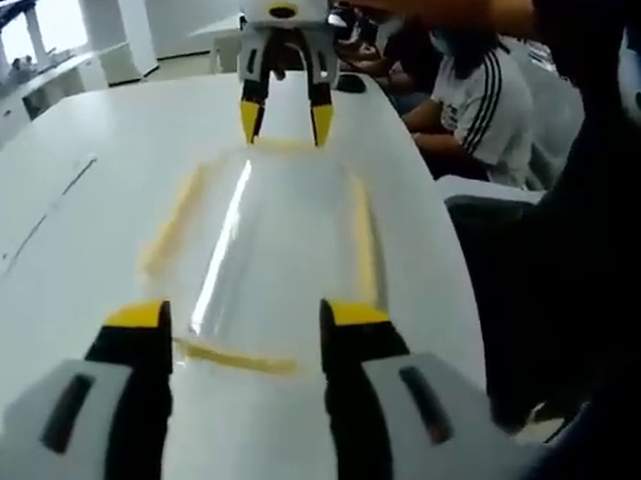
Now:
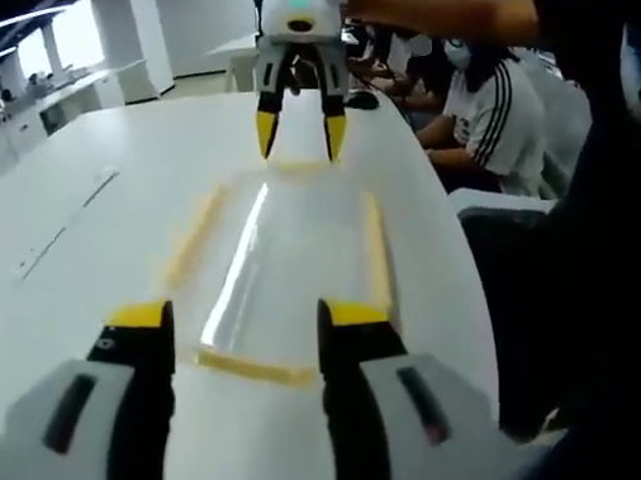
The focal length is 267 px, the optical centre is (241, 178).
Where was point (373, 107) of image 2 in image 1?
[359, 90]
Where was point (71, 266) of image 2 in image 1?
[54, 256]
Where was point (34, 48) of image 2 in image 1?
[18, 32]
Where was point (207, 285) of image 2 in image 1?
[190, 273]
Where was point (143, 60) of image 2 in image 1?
[127, 42]
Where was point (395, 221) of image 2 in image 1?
[382, 207]
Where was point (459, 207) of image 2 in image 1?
[446, 194]
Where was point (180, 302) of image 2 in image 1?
[164, 291]
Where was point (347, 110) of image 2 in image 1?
[334, 97]
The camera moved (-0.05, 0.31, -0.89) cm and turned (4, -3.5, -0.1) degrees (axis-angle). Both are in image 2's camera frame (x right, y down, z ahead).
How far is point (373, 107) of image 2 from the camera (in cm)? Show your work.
In image 1: (359, 90)
Lens distortion: too large to triangulate
Estimated depth ≈ 55.6 cm
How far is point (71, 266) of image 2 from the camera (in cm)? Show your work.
In image 1: (54, 256)
Lens distortion: too large to triangulate
Estimated depth ≈ 28.9 cm
